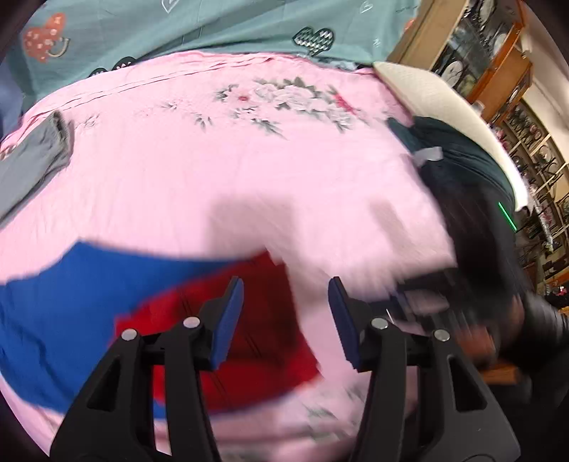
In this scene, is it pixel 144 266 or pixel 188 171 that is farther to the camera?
pixel 188 171

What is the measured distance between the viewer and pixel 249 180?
0.281 meters

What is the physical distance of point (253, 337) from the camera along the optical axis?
170 mm

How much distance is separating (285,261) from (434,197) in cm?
37.9

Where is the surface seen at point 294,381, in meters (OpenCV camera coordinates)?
(0.009, 0.136, 0.159)

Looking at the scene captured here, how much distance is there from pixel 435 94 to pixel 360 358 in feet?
2.562

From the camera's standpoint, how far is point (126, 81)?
296mm

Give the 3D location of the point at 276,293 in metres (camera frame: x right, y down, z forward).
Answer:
(-0.007, 0.061, 0.196)

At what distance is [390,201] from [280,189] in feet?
0.625

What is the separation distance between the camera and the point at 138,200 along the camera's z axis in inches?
8.95

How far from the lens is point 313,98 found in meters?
0.416

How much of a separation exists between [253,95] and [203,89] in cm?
10.0

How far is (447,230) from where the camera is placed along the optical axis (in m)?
0.358

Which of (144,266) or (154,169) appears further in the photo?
(154,169)

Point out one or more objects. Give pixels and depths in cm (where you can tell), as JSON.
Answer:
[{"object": "dark sleeve", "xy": [544, 320]}, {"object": "red pants", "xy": [263, 320], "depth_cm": 18.1}]

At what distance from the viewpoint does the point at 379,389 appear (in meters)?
0.044

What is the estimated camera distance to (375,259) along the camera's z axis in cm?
27.3

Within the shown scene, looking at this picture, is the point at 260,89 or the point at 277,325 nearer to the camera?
the point at 277,325
